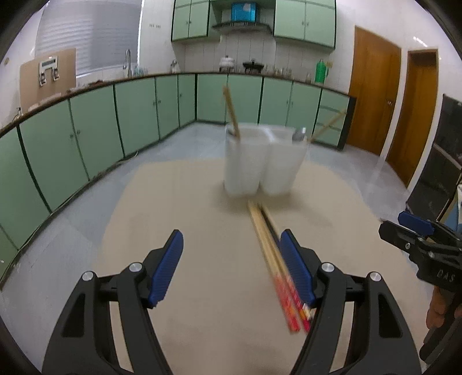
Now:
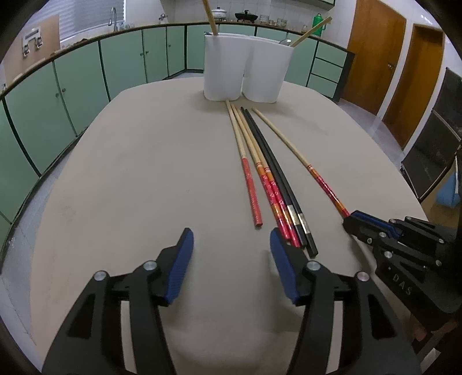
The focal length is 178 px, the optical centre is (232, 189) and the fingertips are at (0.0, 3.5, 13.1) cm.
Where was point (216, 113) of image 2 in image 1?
[238, 215]
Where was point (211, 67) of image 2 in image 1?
[233, 166]
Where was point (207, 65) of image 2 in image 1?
[229, 164]
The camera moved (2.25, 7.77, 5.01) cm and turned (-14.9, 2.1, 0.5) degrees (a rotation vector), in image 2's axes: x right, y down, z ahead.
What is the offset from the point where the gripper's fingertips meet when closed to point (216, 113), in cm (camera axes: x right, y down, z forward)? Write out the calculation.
Same point in image 1: (238, 215)
Lens distortion: too large to triangulate
Depth ≈ 24.5 cm
Right of the camera ≈ -2.4 cm
Down from the camera ≈ -11.2 cm
Offset = (right, down, depth) − fingertips = (-2.4, -11.2, 24.5) − (0.0, 3.5, 13.1) = (-2.4, -14.7, 11.4) cm
Between the fingers? no
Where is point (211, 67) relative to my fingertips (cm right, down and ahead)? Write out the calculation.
Same point in image 1: (233, 166)
Lens distortion: too large to triangulate
Depth ≈ 21.9 cm
Right of the camera ≈ -3.1 cm
Down from the camera ≈ -18.2 cm
Offset = (right, down, depth) − fingertips = (-3.1, -18.2, 21.9) − (0.0, 3.5, 13.1) = (-3.1, -21.7, 8.8) cm
Between the fingers? no
